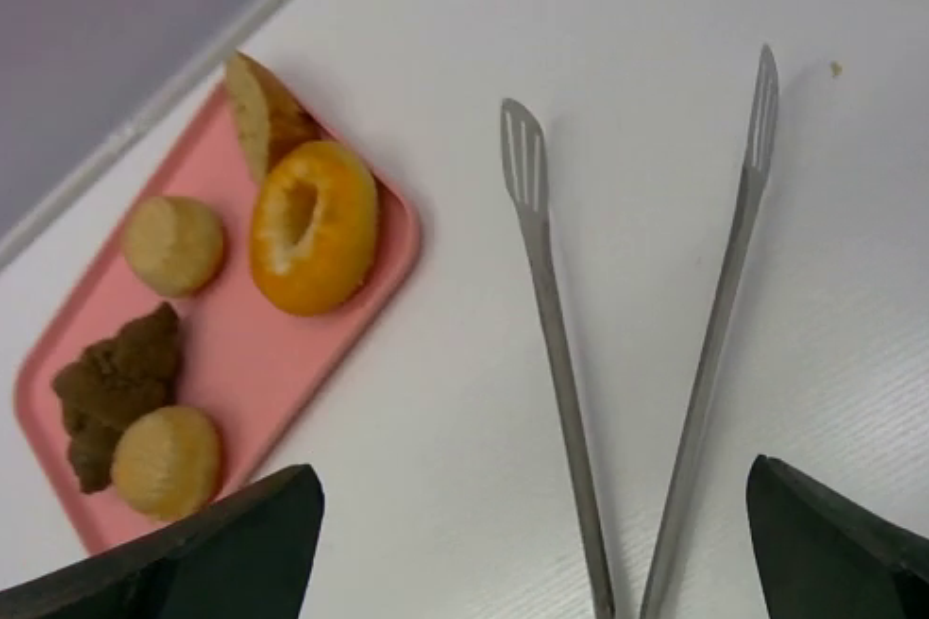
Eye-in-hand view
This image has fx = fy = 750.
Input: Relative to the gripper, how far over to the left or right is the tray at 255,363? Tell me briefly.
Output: It's 0.177 m to the left.
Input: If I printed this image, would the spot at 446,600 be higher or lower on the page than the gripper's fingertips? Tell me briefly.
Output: In the image, the spot at 446,600 appears lower than the gripper's fingertips.
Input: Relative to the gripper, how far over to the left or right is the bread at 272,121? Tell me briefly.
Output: It's 0.161 m to the left.
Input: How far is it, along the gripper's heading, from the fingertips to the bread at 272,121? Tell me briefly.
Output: 0.317 m forward.
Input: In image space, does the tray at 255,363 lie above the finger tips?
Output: Yes.
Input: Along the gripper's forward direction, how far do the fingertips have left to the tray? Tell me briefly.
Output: Approx. 0.218 m.
